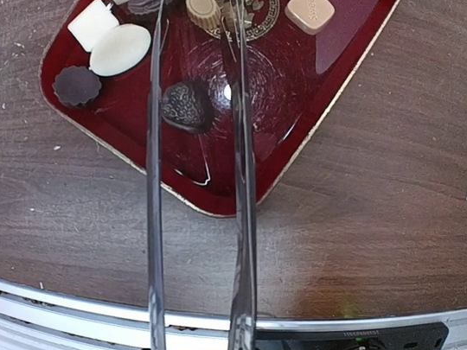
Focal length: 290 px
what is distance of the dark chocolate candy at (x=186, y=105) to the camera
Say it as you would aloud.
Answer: One hundred fifty-six millimetres
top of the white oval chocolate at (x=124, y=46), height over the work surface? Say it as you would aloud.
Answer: Twenty-one millimetres
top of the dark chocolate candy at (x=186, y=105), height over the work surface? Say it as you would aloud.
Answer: Twenty-one millimetres
